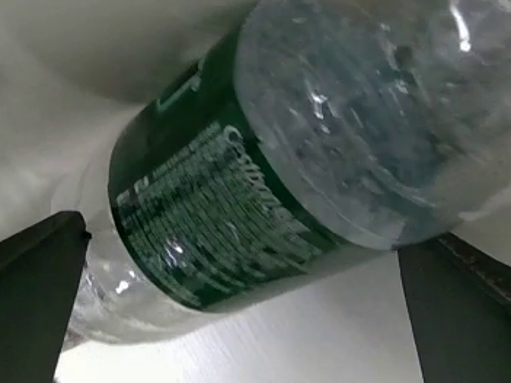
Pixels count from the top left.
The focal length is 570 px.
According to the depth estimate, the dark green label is 12.1 centimeters from the camera.
